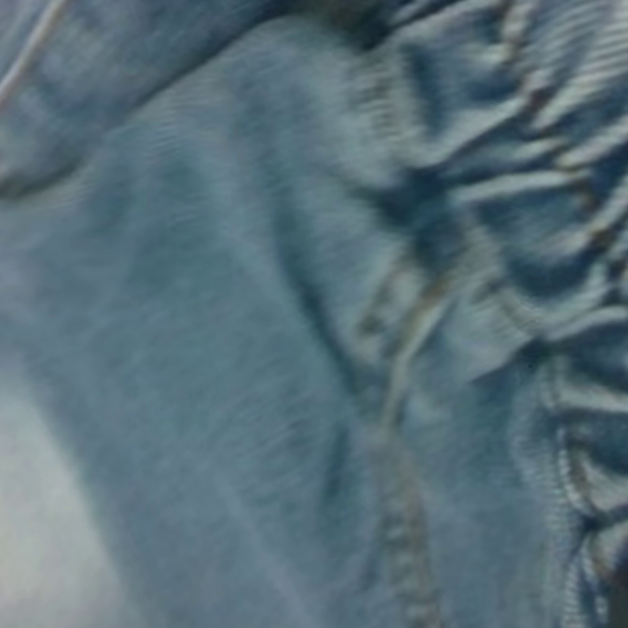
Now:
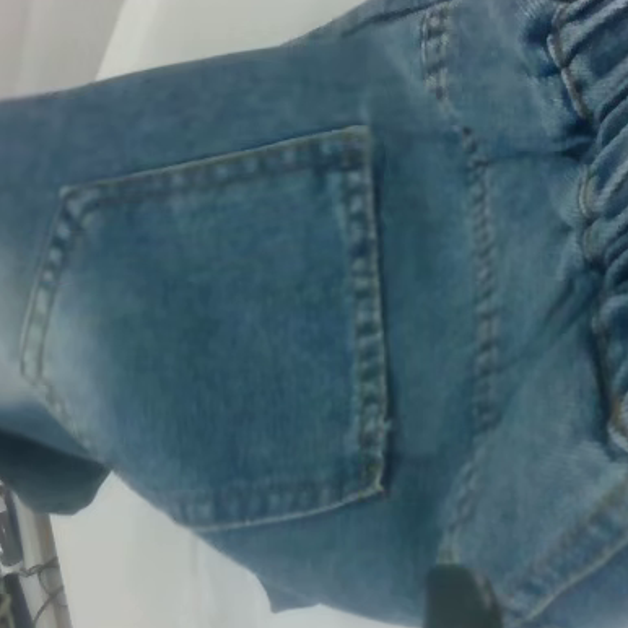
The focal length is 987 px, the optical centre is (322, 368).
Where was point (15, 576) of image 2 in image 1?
out of view
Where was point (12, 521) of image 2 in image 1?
out of view
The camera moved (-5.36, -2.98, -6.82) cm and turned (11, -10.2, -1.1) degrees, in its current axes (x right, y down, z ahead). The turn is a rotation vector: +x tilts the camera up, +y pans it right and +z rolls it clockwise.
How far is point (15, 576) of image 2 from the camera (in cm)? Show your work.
In image 1: out of view, so can't triangulate
Depth ≈ 198.0 cm
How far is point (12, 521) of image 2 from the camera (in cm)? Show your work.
In image 1: out of view, so can't triangulate
Depth ≈ 191.3 cm
